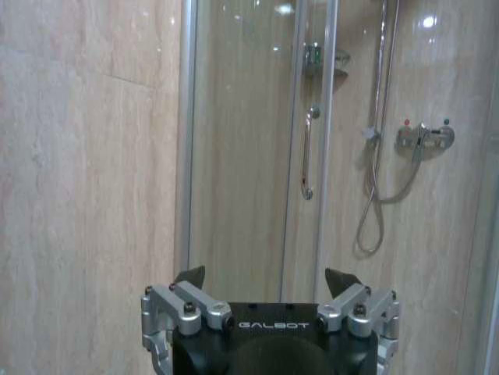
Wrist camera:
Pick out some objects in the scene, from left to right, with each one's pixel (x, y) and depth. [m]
1. glass shower door: [255, 181], 0.662 m
2. glass shower door: [313, 109], 0.568 m
3. corner shower shelf: [342, 58], 1.295 m
4. silver shower hose: [371, 180], 1.211 m

